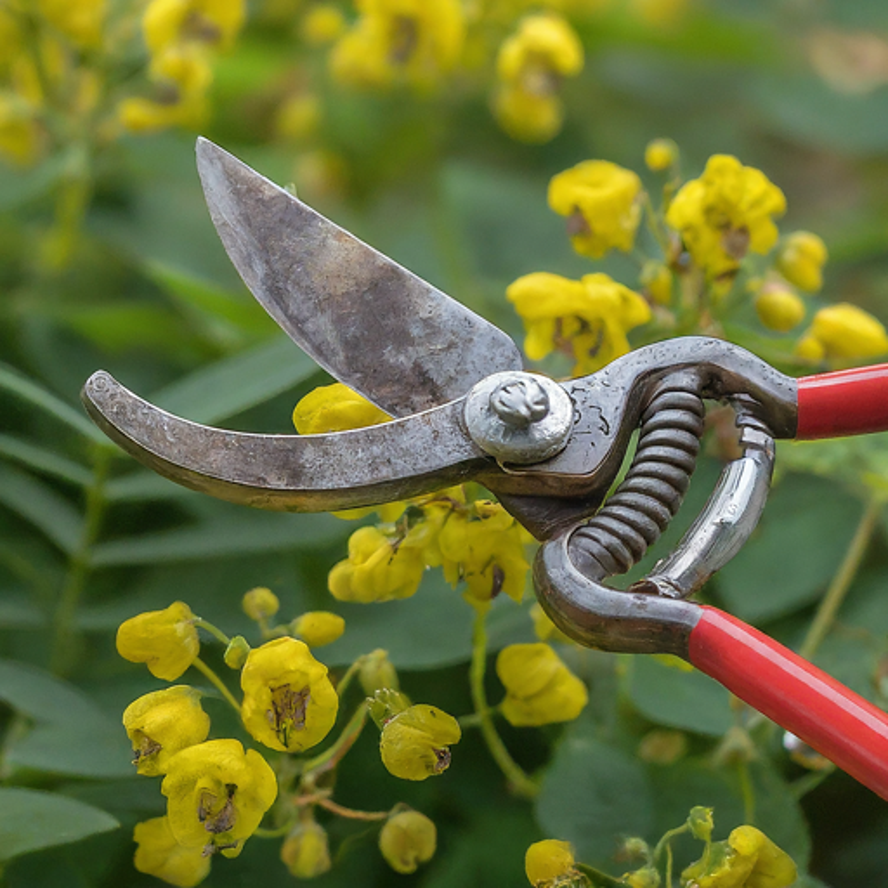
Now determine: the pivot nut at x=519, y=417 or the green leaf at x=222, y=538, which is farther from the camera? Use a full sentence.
Between the pivot nut at x=519, y=417 and the green leaf at x=222, y=538, the more distant from the lens is the green leaf.
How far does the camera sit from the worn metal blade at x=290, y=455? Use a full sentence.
The camera sees the worn metal blade at x=290, y=455 at a depth of 10.4 in.
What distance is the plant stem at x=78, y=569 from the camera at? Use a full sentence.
From the lens, the plant stem at x=78, y=569 is about 13.0 in away.
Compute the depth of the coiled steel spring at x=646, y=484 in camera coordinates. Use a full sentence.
Measured from the camera, the coiled steel spring at x=646, y=484 is 10.3 in away.
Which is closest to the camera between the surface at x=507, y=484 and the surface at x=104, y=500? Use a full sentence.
Out of the surface at x=507, y=484 and the surface at x=104, y=500, closest to the camera is the surface at x=507, y=484.
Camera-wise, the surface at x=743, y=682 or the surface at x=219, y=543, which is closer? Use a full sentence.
When the surface at x=743, y=682 and the surface at x=219, y=543 are compared by distance to the camera, the closer is the surface at x=743, y=682.
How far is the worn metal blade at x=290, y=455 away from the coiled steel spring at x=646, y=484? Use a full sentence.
The segment joining the worn metal blade at x=290, y=455 and the coiled steel spring at x=646, y=484 has a length of 2.2 in.
